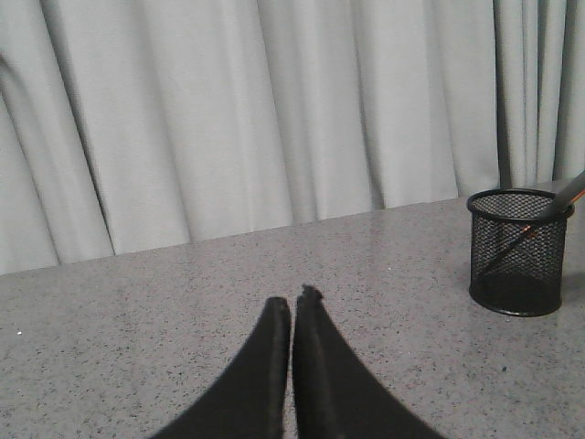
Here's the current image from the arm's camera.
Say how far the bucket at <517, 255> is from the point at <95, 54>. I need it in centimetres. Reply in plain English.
Straight-line distance, the bucket at <517, 255> to the point at <95, 54>: 51.9 centimetres.
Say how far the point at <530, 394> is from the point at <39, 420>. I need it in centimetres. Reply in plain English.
Straight-line distance, the point at <530, 394> to the point at <39, 420>: 36.7 centimetres.
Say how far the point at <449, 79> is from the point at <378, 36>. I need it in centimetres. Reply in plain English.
Straight-line distance, the point at <449, 79> to the point at <378, 36>: 15.1 centimetres.
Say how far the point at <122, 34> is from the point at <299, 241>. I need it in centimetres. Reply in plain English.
Straight-line distance, the point at <122, 34> to the point at <299, 241>: 34.9 centimetres.
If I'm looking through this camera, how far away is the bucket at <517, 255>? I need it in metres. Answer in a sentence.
Looking through the camera, the bucket at <517, 255> is about 0.398 metres away.
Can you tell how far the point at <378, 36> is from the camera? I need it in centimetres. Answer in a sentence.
The camera is separated from the point at <378, 36> by 64.4 centimetres.
